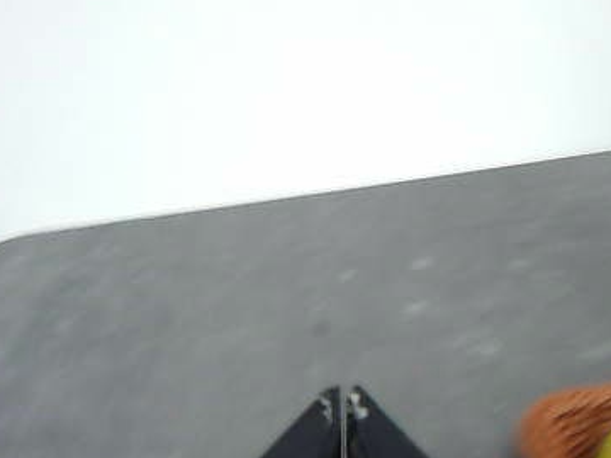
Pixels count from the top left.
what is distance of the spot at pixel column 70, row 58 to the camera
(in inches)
29 in.
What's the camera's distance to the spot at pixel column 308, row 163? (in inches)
32 in.
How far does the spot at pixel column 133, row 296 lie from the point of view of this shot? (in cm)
67 cm.
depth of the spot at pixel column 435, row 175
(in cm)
82 cm.
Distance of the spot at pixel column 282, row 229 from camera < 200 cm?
Yep.
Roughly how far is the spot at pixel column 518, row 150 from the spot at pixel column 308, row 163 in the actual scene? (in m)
0.22 m.
